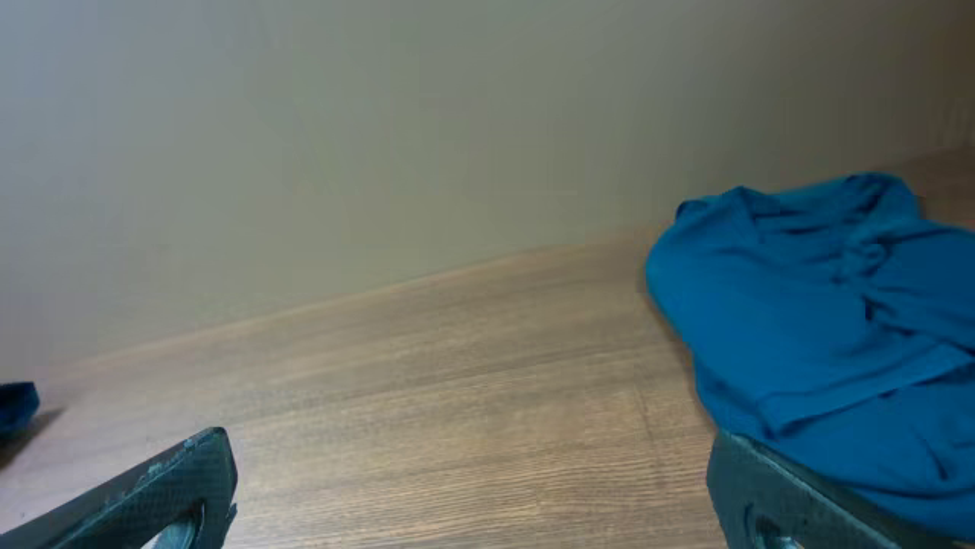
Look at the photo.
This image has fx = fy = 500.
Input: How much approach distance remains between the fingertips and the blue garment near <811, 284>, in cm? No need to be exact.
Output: Something like 27 cm.
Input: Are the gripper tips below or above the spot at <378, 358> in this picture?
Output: The gripper tips appear below the spot at <378, 358> in the picture.
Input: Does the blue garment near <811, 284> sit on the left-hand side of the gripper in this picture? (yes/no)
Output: no
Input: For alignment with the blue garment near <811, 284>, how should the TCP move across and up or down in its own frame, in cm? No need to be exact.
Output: Move 25 cm to the right and 9 cm down.
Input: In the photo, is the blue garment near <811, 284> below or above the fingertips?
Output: In the photo, the blue garment near <811, 284> is above the fingertips.
